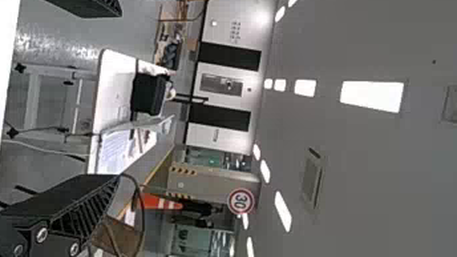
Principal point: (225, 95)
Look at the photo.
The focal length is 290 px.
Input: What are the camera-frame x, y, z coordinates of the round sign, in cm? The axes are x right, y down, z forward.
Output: (28.7, 183.3, 516.5)
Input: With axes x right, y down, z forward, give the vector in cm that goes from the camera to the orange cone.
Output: (-118.0, 179.9, 480.8)
